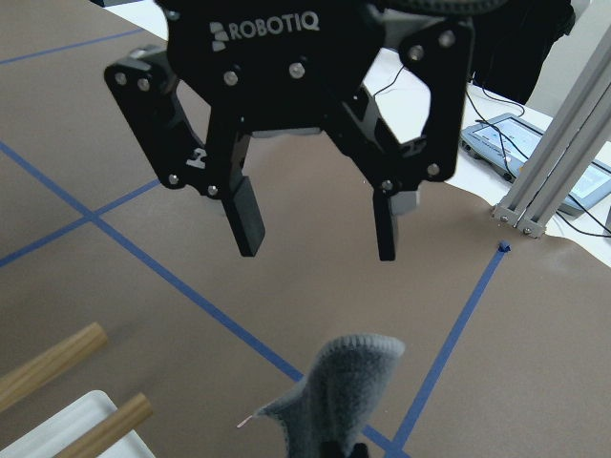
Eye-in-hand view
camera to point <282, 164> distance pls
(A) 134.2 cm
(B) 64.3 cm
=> (B) 64.3 cm
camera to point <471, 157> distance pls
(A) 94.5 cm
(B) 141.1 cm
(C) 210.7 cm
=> (A) 94.5 cm
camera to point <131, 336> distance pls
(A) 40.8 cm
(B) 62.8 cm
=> (A) 40.8 cm
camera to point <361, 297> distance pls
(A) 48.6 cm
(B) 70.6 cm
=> (A) 48.6 cm
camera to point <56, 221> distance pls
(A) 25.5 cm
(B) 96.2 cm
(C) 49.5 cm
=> (C) 49.5 cm
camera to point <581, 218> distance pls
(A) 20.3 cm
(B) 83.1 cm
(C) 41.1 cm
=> (B) 83.1 cm
